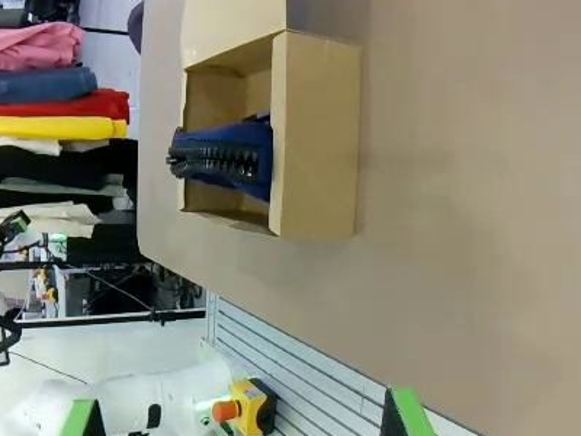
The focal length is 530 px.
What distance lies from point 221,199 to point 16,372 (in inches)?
30.18

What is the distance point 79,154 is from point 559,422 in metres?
1.899

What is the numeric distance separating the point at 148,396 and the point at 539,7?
0.861 metres

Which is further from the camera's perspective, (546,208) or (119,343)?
(119,343)

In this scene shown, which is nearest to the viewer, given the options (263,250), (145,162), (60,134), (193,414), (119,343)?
(263,250)

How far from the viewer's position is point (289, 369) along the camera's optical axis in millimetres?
833

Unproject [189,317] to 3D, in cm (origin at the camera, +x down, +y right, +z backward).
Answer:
(25.9, -26.2, -134.0)

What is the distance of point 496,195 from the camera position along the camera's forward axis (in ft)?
1.181

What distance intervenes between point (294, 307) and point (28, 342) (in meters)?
0.814

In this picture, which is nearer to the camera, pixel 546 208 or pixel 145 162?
pixel 546 208

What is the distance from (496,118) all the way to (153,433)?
111.2cm

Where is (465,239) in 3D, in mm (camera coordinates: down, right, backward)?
(15, 133, -385)

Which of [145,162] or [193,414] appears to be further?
[145,162]

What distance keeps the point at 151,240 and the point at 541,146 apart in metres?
0.803

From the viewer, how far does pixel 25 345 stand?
1086mm

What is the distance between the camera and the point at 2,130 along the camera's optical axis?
1662mm

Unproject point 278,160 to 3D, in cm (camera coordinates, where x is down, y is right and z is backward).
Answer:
(-4.9, -1.0, -44.6)

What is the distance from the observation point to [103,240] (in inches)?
102.69

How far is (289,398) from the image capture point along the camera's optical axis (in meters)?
0.826

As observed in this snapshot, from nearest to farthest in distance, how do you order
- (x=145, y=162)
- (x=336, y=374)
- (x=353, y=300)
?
(x=353, y=300), (x=336, y=374), (x=145, y=162)

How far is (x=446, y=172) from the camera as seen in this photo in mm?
400

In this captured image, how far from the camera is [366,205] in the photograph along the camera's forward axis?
47.9 centimetres

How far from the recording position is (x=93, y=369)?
1.155 meters
